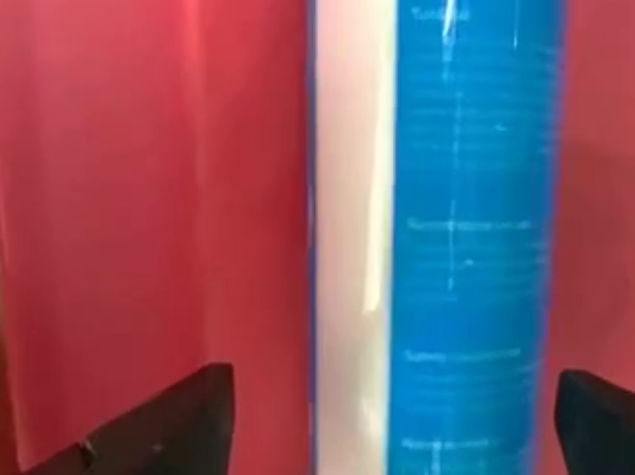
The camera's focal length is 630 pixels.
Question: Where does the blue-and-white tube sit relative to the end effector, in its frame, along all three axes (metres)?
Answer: right 0.002, up 0.063, forward 0.001

